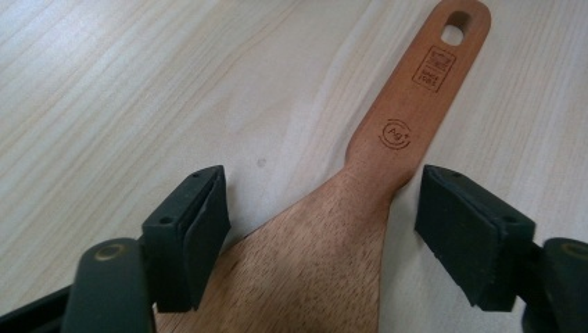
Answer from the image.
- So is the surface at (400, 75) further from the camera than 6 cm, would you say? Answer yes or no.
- yes
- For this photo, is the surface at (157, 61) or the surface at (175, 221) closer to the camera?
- the surface at (175, 221)
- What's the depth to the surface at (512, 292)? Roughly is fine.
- 6 cm
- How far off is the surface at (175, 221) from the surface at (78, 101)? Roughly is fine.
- 9 cm
